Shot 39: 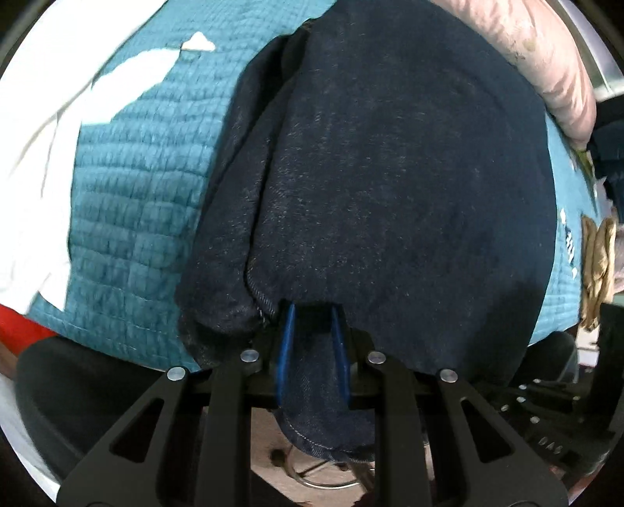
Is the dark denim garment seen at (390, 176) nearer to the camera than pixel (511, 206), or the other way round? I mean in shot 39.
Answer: The dark denim garment seen at (390, 176).
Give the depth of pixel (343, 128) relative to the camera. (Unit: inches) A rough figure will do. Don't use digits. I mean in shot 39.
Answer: Five inches.
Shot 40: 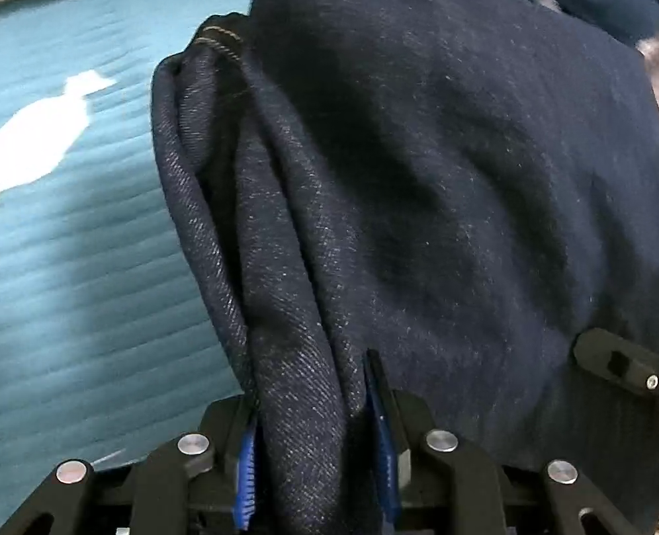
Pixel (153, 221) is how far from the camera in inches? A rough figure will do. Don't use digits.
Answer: Eleven inches.
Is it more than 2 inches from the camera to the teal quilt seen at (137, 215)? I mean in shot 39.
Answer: Yes.
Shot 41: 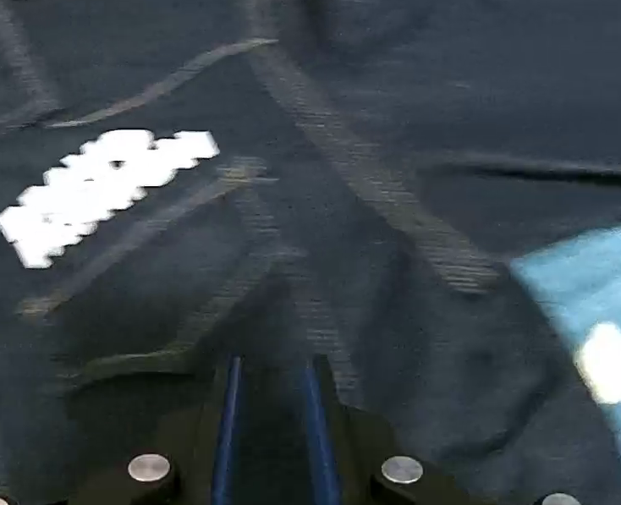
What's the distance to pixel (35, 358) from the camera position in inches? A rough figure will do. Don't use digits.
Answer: Seven inches.
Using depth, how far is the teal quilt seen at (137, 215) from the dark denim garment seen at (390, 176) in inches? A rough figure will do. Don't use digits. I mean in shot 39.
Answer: Six inches.
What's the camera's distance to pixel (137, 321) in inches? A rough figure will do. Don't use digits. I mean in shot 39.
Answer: Four inches.
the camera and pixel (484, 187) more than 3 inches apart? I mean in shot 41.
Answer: Yes.
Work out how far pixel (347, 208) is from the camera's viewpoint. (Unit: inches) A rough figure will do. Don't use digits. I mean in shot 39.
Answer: Five inches.
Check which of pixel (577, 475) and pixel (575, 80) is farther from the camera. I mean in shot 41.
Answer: Pixel (575, 80).
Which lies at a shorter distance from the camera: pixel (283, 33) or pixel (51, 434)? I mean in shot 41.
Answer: Pixel (51, 434).
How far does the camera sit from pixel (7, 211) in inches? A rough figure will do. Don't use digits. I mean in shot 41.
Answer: Eight inches.
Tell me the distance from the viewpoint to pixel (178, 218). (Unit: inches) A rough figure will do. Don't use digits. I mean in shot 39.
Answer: Five inches.
